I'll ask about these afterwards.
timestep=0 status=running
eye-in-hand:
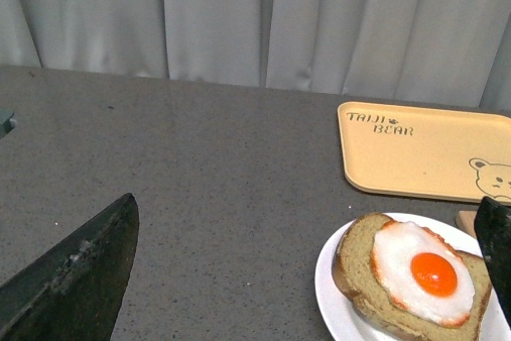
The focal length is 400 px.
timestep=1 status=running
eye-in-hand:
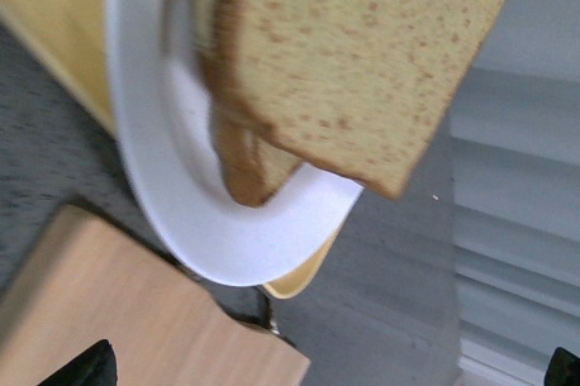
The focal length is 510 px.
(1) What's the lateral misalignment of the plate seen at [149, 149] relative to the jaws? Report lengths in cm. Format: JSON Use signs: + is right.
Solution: {"right_cm": -4.8}
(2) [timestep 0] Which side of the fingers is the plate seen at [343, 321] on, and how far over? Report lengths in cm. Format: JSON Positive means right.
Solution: {"right_cm": 5.6}
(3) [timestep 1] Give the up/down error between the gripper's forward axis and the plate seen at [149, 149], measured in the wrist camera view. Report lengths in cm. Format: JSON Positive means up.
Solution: {"up_cm": 2.4}
